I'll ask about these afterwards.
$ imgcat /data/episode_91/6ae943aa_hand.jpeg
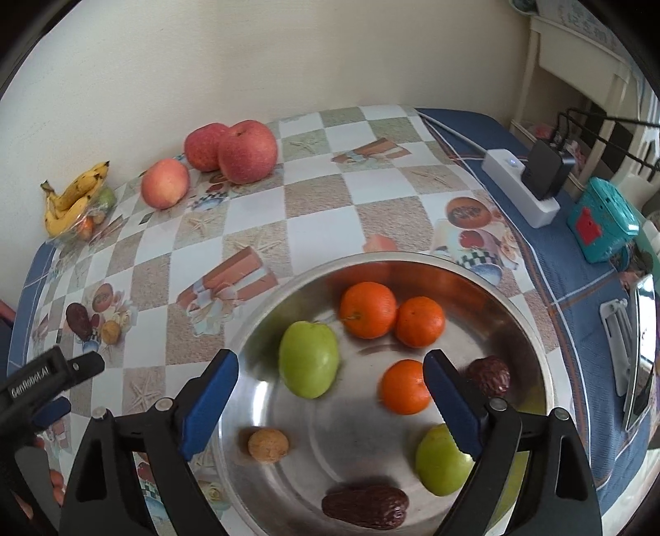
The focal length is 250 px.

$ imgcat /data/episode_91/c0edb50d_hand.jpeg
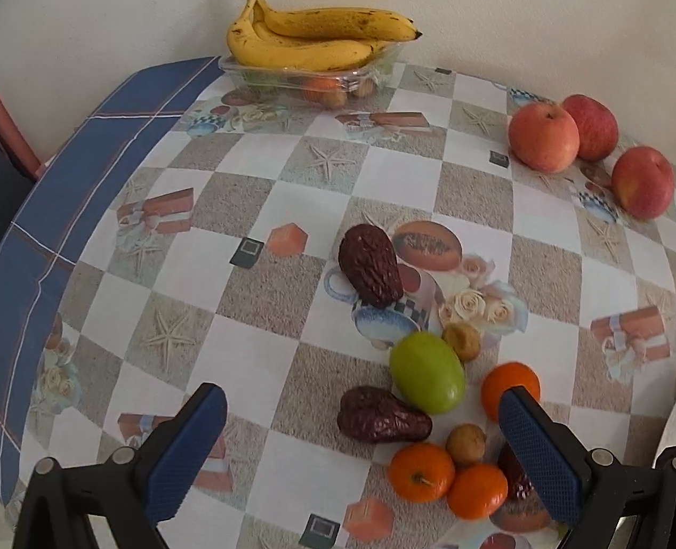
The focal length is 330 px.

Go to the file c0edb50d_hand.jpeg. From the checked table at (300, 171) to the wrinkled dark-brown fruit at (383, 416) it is 20.8 cm.
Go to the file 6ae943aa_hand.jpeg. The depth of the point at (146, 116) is 27.8 cm.
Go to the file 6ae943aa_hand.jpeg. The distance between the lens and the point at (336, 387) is 16.9 cm.
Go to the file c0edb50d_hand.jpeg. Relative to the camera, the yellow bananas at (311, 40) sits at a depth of 29.3 cm.
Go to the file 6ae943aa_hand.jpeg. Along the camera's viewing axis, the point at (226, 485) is 11.1 cm out.
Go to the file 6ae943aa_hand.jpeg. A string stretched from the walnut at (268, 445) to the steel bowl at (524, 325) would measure 19.1 cm.
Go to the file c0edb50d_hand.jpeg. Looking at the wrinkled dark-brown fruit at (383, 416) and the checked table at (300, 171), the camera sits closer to the wrinkled dark-brown fruit.
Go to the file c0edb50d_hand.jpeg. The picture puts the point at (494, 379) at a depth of 16.8 cm.
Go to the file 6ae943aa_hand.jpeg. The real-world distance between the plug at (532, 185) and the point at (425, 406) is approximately 26.0 cm.
